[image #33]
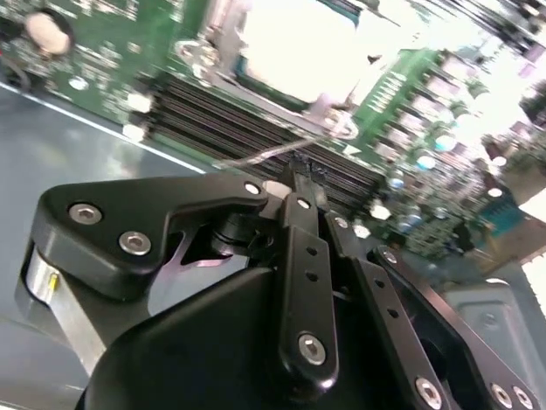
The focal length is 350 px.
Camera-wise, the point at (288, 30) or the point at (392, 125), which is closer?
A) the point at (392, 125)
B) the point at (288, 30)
B
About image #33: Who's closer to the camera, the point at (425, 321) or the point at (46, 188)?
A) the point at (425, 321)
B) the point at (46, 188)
A
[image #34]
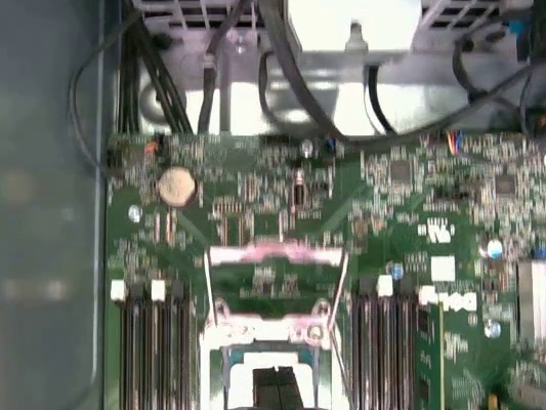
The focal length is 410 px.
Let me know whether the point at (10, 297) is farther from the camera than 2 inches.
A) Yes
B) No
A
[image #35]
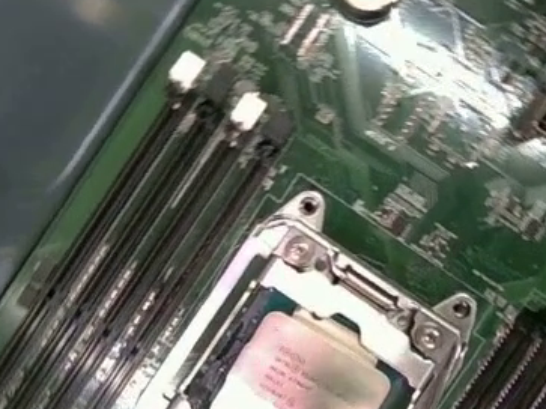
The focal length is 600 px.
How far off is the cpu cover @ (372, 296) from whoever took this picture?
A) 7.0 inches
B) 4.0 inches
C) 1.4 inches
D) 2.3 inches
A
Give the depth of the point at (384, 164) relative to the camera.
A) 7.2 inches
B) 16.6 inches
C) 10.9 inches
A
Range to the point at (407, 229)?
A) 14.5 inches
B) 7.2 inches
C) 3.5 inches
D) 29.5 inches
B
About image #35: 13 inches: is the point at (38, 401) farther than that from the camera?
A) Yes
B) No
B
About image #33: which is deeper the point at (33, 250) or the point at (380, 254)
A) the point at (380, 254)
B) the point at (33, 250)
A
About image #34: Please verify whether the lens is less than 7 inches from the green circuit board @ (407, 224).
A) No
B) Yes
A
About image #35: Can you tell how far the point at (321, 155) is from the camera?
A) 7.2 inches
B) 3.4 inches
A
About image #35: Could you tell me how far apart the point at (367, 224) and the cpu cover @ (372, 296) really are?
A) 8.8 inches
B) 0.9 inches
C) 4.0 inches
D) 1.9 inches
B
